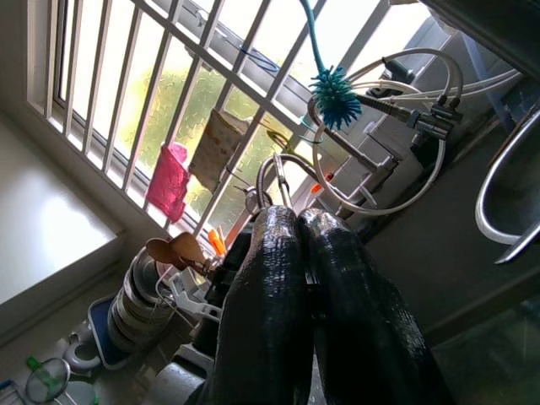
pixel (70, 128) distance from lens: 47 in
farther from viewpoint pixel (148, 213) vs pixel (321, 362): pixel (148, 213)
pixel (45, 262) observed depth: 41 in
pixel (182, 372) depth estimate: 10 in
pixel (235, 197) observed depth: 38 in
